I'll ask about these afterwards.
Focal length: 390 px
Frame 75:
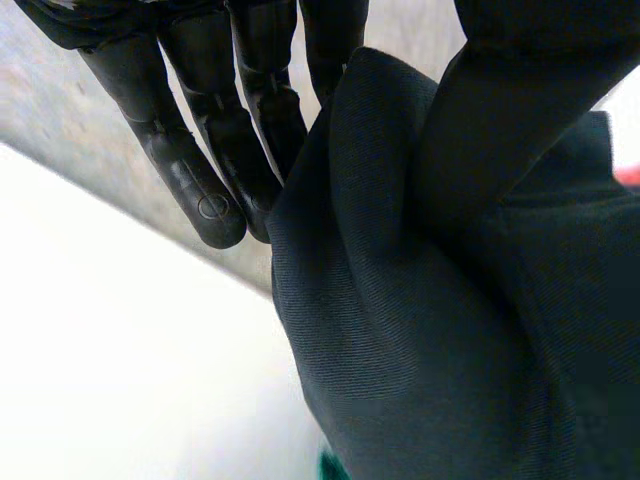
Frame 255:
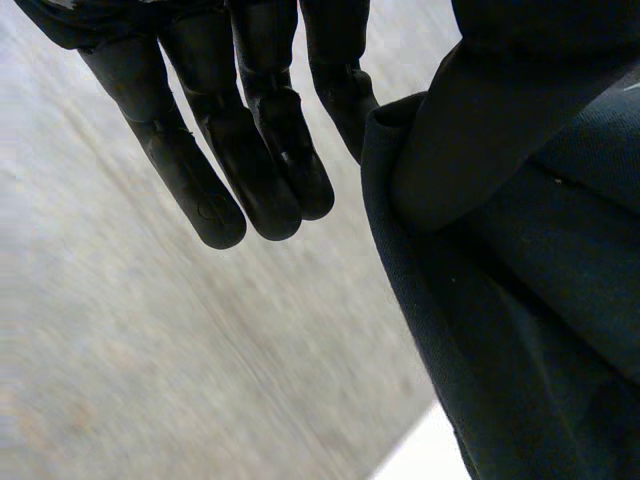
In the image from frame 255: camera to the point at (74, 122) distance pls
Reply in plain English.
About 650 mm from the camera.
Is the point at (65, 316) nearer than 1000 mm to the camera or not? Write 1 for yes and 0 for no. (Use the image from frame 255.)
1
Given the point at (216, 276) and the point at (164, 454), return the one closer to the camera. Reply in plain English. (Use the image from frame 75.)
the point at (164, 454)
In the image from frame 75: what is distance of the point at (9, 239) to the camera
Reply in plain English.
About 432 mm from the camera.
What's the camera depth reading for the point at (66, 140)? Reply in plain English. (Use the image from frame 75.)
526 mm, roughly.
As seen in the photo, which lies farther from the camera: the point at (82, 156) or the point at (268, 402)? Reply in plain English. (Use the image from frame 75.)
Looks like the point at (82, 156).
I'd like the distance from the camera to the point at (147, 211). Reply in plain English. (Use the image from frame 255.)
Looks like 682 mm.
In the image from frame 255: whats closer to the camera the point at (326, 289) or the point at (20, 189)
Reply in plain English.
The point at (20, 189) is closest.
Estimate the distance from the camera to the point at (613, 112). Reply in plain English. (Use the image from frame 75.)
Close to 474 mm.
